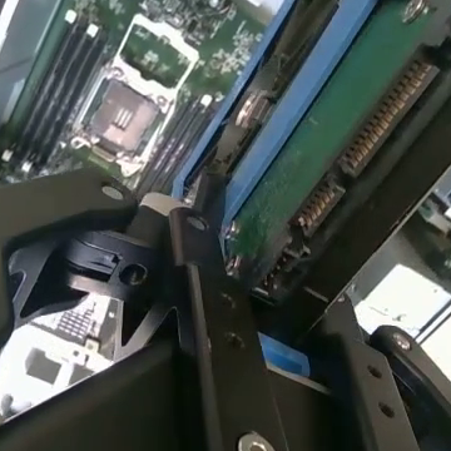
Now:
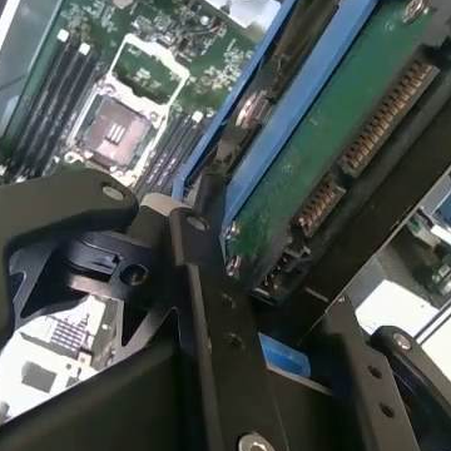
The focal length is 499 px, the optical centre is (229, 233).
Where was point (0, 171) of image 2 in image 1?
[6, 156]
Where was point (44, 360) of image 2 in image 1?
[50, 346]
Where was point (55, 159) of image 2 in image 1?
[62, 145]
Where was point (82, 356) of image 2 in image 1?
[89, 343]
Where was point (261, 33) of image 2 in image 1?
[269, 17]
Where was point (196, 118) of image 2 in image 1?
[204, 102]
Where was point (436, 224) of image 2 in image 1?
[450, 207]
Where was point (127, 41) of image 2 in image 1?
[135, 23]
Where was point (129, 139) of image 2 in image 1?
[137, 124]
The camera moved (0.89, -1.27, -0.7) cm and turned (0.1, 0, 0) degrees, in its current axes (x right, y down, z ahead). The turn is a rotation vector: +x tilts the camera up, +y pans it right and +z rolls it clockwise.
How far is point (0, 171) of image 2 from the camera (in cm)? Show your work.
Match in image 1: (6, 156)
Lens distortion: small
With the camera's turn undone = (6, 156) rotated by (-0.1, 0, 0) degrees = (6, 157)
Shift in y = 157 − 171 = -14 px
Pixels from centre = 157 − 233 = -76 px
Depth = (focal length × move down − pixels from centre × move ahead) / shift = (499 × (-1.27) − (-76) × (-0.7)) / (-14) = (-633.73 − 53.2) / (-14) = -686.93 / (-14) = 49.1 cm
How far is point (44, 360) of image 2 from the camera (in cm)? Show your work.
Match in image 1: (50, 346)
Lens distortion: small
With the camera's turn undone = (50, 346) rotated by (-0.1, 0, 0) degrees = (50, 347)
Shift in y = 347 − 360 = -13 px
Pixels from centre = 347 − 233 = 114 px
Depth = (focal length × move down − pixels from centre × move ahead) / shift = (499 × (-1.27) − 114 × (-0.7)) / (-13) = (-633.73 − (-79.8)) / (-13) = -553.93 / (-13) = 42.6 cm
